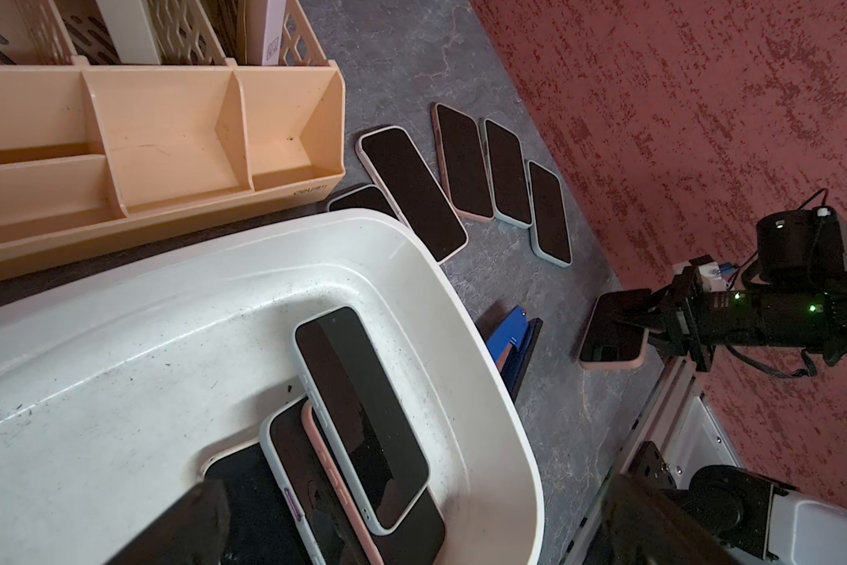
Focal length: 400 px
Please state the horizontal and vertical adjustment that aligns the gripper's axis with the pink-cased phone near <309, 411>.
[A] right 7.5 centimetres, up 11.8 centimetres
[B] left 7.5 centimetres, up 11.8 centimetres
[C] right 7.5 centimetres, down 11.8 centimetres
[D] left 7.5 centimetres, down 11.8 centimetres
D
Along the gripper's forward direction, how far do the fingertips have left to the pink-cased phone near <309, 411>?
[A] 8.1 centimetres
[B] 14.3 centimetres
B
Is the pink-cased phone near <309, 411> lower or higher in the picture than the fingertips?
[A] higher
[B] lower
A
